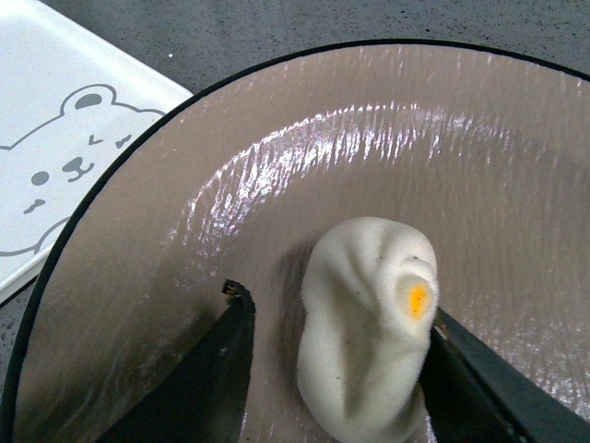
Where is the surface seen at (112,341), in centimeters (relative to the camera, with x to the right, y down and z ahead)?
(-5.3, 3.3, 10.7)

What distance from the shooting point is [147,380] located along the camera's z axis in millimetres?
107

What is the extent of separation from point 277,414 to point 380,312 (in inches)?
2.11

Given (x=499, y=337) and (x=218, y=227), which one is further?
(x=218, y=227)

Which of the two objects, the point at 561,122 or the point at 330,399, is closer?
the point at 330,399

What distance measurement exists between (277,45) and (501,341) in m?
0.225

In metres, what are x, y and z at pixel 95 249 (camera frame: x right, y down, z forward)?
(-0.063, 0.007, 0.116)

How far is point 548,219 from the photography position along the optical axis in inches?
5.12

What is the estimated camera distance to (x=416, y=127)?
151 mm

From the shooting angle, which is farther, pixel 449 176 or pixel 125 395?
pixel 449 176

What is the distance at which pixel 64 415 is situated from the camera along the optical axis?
0.305 feet

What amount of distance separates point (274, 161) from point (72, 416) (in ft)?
0.342

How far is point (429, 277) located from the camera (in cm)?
8.1

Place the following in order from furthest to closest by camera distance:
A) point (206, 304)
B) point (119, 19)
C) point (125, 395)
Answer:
point (119, 19) > point (206, 304) > point (125, 395)

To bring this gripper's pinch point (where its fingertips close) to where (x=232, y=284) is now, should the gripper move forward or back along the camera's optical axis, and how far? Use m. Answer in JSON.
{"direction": "forward", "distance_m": 0.027}

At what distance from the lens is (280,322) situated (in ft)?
0.407

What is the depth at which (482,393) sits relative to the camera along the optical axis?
0.215 feet

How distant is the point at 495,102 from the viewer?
0.469 feet

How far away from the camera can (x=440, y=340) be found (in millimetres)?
76

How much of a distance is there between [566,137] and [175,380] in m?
0.151

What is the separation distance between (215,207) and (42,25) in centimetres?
27.7

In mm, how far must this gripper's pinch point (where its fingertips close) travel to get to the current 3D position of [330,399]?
26

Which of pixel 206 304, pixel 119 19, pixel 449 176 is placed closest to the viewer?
pixel 206 304

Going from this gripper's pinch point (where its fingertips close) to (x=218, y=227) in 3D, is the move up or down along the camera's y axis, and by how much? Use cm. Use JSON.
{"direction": "up", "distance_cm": 2.1}

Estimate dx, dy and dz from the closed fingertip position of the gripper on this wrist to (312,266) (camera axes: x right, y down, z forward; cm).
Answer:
(-0.4, -1.0, 0.0)

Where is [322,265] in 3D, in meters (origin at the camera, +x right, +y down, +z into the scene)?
(0.007, 0.010, 0.096)
